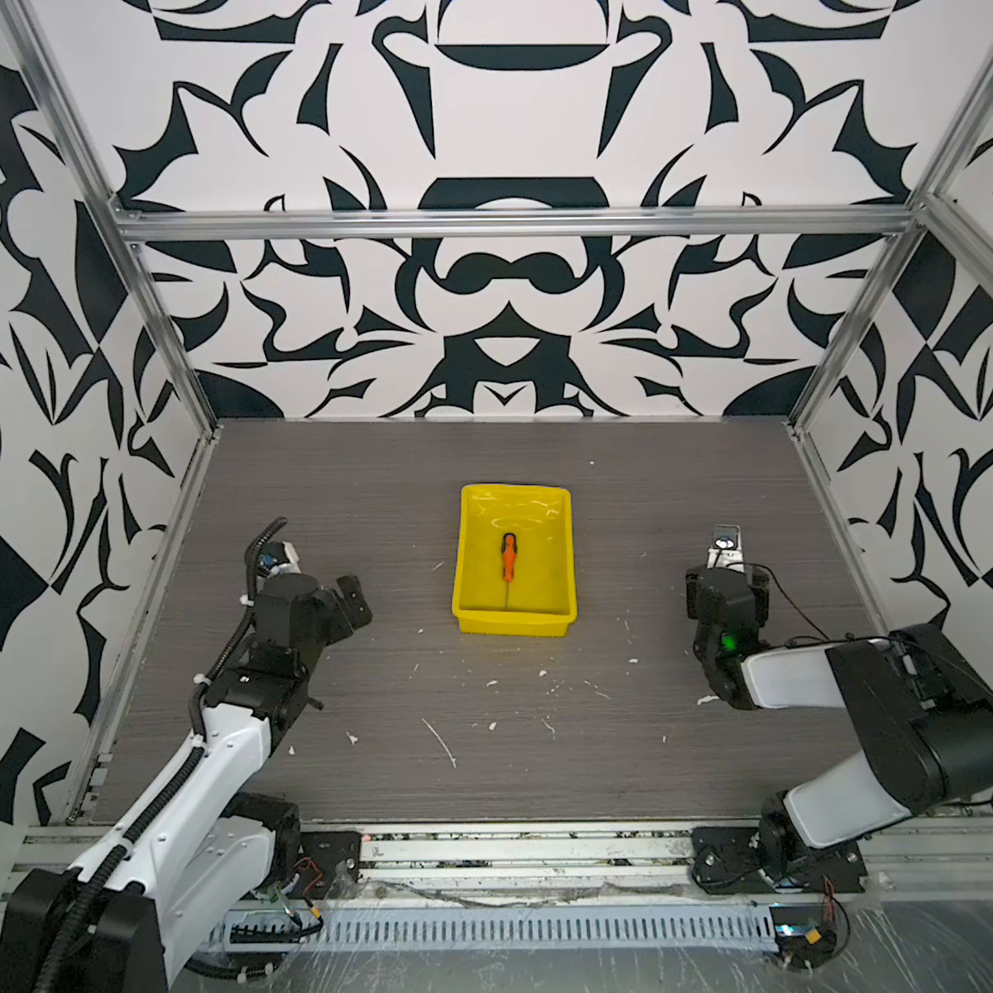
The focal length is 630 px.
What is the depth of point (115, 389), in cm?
99.1
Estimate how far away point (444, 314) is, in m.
1.104
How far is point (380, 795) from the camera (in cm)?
81.2
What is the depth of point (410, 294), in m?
1.074
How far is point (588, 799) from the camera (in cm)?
80.3
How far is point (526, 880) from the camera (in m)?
0.747
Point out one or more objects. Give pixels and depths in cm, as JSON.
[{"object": "orange black screwdriver", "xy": [510, 544], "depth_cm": 102.6}, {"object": "yellow plastic bin", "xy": [539, 599], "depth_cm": 99.1}]
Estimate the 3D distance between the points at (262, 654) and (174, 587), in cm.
46.3
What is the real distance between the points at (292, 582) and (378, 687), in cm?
29.7
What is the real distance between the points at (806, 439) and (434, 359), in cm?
76.8
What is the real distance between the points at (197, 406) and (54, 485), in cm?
40.0
